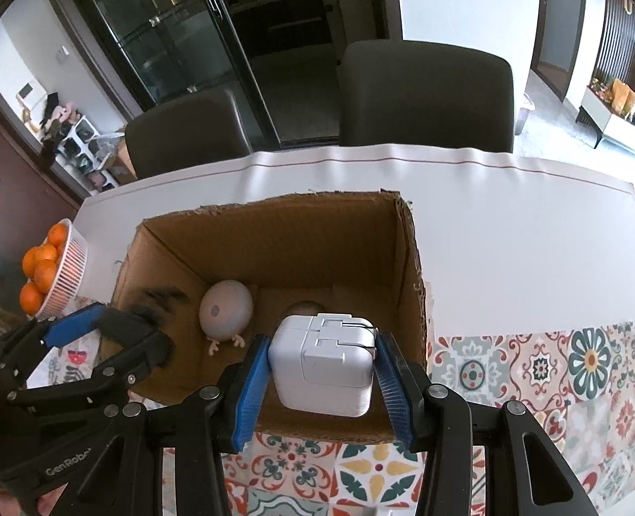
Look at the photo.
The estimated depth of point (x=176, y=346) from the camera is 9.9 inches.
Between point (x=293, y=35) and point (x=231, y=427), the lens is nearest to point (x=231, y=427).
The distance separating point (x=438, y=397) and point (x=176, y=346) is roughly 10.5 inches.
The depth of point (x=438, y=397) is 2.6 inches.
In this image, the depth of point (x=503, y=348) is roughly 9.2 inches.
The vector from point (x=293, y=35) to point (x=304, y=48) has a length of 10.1 inches.
From the lens, point (x=304, y=48) is about 95.6 inches away.
Measured from the camera, point (x=552, y=341) is 8.5 inches away.
